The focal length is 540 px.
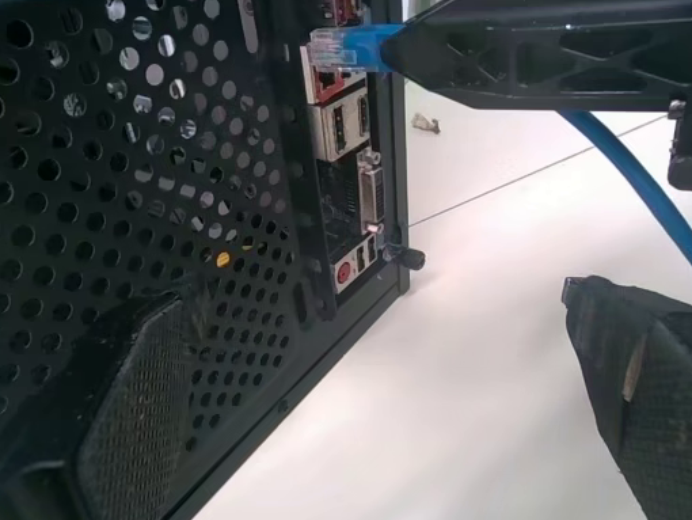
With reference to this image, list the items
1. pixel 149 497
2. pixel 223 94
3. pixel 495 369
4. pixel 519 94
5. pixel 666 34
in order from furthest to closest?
pixel 495 369 → pixel 223 94 → pixel 519 94 → pixel 666 34 → pixel 149 497

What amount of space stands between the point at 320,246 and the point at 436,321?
0.280ft

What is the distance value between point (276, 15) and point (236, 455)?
0.151m

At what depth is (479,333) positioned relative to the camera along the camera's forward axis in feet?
0.807

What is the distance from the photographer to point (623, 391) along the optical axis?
8.1cm

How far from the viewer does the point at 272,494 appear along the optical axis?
193 millimetres

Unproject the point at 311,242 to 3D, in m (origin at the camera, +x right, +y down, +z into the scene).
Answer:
(-0.012, -0.006, 0.194)

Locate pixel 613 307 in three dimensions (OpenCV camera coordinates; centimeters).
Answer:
(4.2, 0.7, 8.4)

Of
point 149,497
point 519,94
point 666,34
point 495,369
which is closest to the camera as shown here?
point 149,497

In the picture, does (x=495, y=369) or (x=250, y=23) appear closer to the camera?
(x=250, y=23)

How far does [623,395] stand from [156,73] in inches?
4.63

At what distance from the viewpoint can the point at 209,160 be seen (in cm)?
14.6

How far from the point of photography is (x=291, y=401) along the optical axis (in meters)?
0.217

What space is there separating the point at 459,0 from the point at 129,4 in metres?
0.073

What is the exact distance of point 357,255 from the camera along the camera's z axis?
22.9 centimetres

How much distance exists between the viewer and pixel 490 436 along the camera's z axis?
20.3 centimetres

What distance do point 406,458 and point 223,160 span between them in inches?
4.98

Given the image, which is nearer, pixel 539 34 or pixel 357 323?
pixel 539 34

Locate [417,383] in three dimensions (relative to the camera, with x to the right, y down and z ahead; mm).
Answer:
(30, 52, 228)

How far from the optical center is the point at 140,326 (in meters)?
0.075

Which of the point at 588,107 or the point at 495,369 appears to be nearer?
the point at 588,107

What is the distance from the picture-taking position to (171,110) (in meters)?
0.132

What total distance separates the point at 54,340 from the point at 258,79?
0.086 metres
